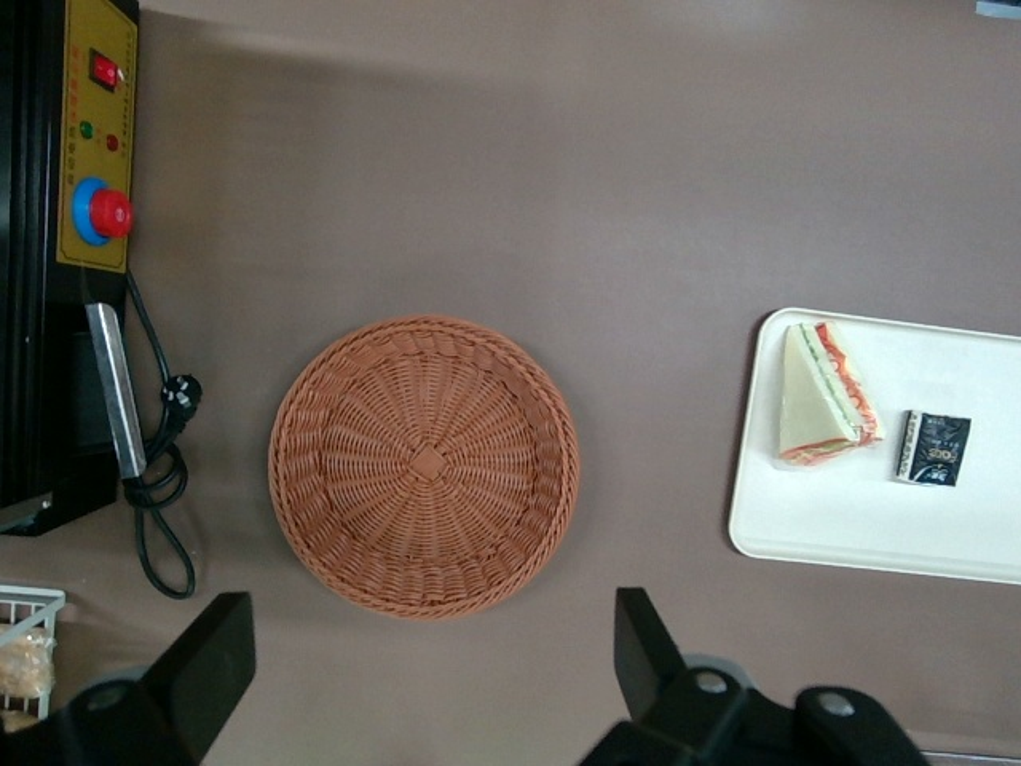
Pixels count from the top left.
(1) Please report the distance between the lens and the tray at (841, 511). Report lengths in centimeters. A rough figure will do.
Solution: 66 cm
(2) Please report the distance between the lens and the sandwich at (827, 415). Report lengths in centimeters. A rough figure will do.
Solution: 58 cm
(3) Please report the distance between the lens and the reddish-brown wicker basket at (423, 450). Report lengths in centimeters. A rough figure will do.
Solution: 63 cm
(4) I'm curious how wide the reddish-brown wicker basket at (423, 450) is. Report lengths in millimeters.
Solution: 290 mm
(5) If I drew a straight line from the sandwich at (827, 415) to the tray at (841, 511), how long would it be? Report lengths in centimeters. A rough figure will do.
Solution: 15 cm
